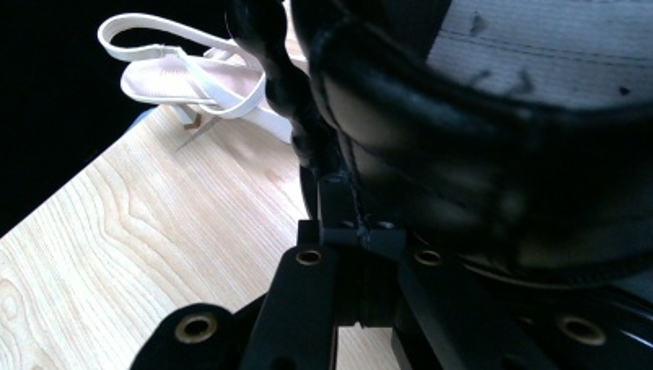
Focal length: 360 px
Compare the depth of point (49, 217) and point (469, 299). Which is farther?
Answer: point (49, 217)
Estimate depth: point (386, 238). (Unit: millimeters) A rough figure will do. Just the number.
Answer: 81
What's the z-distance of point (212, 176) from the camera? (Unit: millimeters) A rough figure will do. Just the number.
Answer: 302
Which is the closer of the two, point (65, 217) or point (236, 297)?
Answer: point (236, 297)
